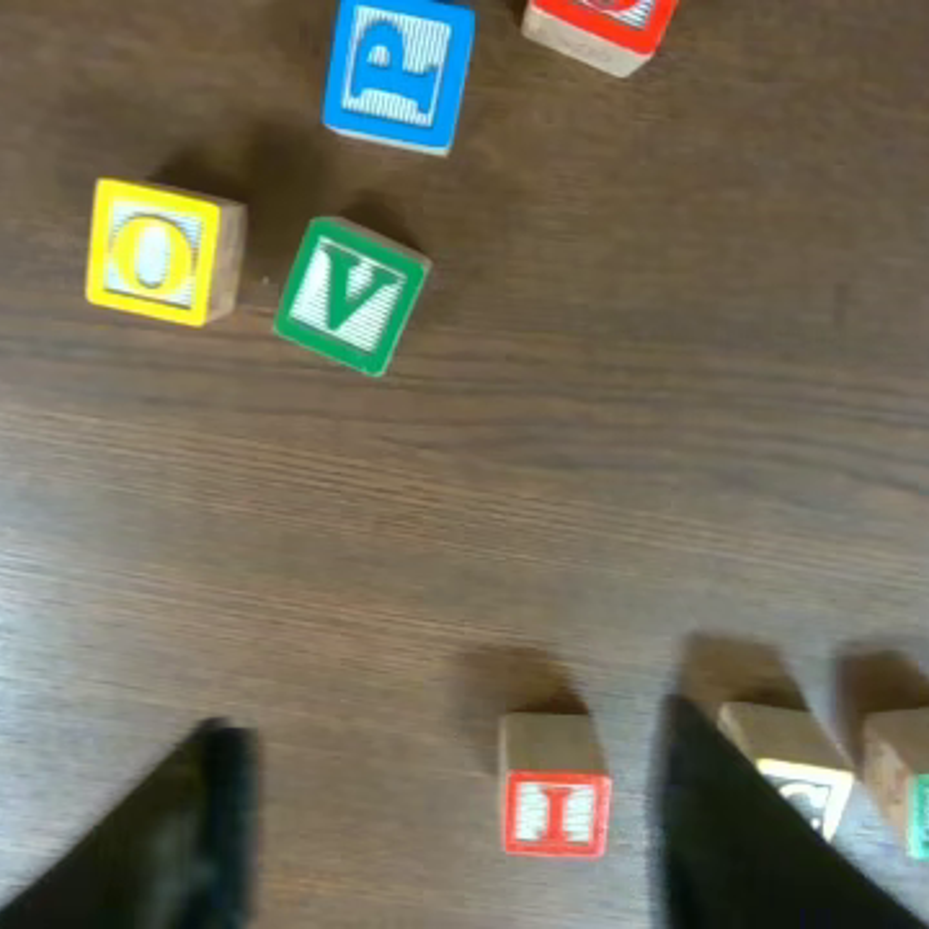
Of the red-faced cube at <558, 783> and the green cube at <357, 272>, the more distant from the viewpoint is the red-faced cube.
From the image, the width of the red-faced cube at <558, 783> is estimated at 0.031m.
To grasp the green cube at <357, 272>, the gripper must open about 0.030m.
